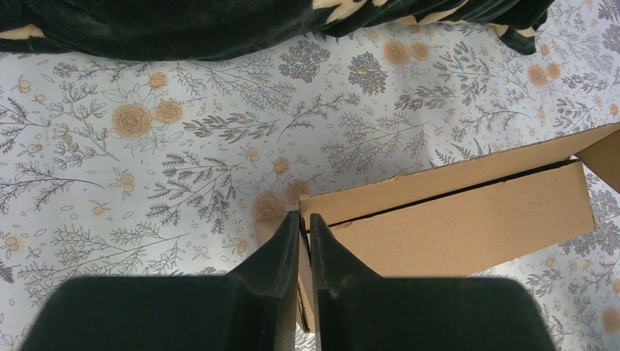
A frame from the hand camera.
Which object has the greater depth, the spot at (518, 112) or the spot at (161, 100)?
The more distant is the spot at (518, 112).
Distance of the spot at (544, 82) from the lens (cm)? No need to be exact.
I'd estimate 52 cm.
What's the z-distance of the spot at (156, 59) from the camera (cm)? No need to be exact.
Approximately 33 cm.
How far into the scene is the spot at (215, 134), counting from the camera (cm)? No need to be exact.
About 37 cm from the camera.
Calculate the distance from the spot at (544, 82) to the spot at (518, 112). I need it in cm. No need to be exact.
About 8 cm.
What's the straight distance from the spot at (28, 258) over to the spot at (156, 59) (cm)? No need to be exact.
Roughly 24 cm in a straight line.
